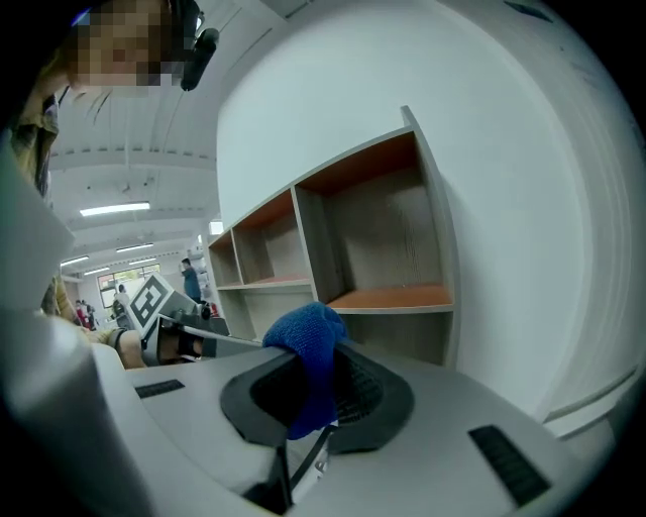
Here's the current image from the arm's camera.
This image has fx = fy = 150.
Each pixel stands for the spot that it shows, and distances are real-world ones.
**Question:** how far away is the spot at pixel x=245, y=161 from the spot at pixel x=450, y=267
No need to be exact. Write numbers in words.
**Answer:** Eighty-four centimetres.

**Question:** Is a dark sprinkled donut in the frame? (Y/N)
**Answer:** N.

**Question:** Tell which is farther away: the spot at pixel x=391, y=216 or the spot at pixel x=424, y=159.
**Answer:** The spot at pixel x=391, y=216.

